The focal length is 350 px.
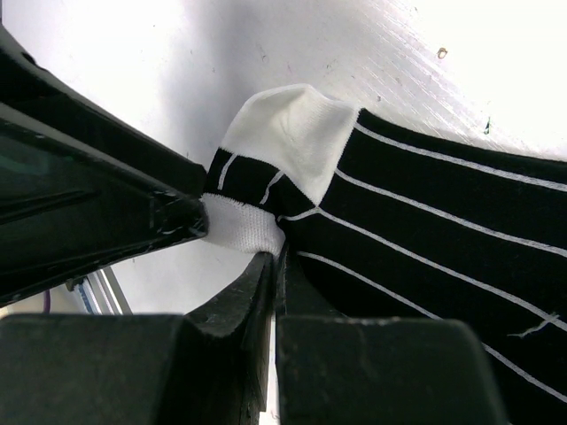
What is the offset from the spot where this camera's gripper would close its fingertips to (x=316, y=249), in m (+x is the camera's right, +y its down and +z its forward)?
(0.015, -0.004, -0.017)

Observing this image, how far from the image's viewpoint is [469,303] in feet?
0.321

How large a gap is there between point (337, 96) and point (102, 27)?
217mm

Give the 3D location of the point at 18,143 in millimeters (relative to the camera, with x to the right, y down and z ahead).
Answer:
(-75, -18, 95)

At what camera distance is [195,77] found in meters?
0.184

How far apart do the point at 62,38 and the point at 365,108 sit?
0.320 m

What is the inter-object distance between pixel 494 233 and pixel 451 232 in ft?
0.037

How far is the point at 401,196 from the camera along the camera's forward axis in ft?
0.361

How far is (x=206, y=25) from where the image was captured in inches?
6.74

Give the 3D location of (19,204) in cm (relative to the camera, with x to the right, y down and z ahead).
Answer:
(-7.9, -0.2, 10.0)

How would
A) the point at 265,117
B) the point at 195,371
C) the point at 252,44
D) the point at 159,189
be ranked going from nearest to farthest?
the point at 195,371
the point at 159,189
the point at 265,117
the point at 252,44

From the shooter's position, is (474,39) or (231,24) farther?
(231,24)

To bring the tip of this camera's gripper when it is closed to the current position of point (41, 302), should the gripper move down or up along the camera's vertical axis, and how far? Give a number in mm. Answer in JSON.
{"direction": "down", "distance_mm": 98}

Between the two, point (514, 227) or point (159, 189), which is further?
point (159, 189)

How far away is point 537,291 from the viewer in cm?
8.7

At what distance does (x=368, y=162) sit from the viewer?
11.6 centimetres

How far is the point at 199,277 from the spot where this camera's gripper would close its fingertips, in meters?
0.081

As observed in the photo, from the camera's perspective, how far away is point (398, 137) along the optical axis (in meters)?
0.110

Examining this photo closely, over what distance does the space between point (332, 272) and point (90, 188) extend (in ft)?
0.279

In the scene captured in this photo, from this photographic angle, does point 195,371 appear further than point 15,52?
No

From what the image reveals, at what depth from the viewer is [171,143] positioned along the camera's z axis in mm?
209

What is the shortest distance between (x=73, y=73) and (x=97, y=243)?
0.864 ft

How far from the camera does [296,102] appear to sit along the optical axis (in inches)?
4.99

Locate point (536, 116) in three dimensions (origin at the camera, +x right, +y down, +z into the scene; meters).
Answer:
(0.064, -0.024, 0.089)

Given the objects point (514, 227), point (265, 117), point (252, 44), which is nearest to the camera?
point (514, 227)

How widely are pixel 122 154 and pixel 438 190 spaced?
0.116m

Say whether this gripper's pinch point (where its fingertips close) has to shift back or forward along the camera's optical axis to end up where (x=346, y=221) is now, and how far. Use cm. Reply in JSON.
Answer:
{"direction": "back", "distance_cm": 2.5}
